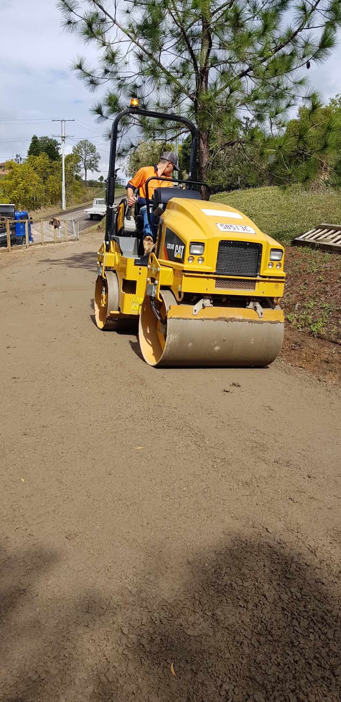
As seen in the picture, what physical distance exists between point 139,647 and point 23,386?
3476mm

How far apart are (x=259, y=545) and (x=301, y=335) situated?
14.7ft

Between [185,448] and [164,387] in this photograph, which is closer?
[185,448]

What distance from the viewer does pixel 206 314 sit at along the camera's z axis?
17.9 feet

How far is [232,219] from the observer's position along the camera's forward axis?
18.9 ft

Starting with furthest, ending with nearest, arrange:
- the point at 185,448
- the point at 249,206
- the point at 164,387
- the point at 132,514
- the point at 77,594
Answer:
the point at 249,206
the point at 164,387
the point at 185,448
the point at 132,514
the point at 77,594

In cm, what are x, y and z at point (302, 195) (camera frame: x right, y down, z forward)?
(407, -481, 1672)

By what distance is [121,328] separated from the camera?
8.02m

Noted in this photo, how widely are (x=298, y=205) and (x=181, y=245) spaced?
11.0 meters

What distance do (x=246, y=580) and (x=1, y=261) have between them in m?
17.8

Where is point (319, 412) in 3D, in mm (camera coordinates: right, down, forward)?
(1377, 567, 5005)

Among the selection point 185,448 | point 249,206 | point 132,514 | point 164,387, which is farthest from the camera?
point 249,206

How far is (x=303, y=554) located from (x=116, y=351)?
4261 mm

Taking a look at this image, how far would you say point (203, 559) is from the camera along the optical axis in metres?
2.86

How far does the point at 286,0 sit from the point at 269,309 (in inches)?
239

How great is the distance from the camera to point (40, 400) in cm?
500

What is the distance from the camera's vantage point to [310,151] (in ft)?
28.6

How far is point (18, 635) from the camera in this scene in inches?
91.2

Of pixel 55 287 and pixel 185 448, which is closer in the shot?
pixel 185 448

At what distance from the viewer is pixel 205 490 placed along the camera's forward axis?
3523 mm

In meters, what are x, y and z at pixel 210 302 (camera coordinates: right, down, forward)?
(0.40, -0.49, 5.50)

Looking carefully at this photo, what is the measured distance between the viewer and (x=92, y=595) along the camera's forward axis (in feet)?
8.40
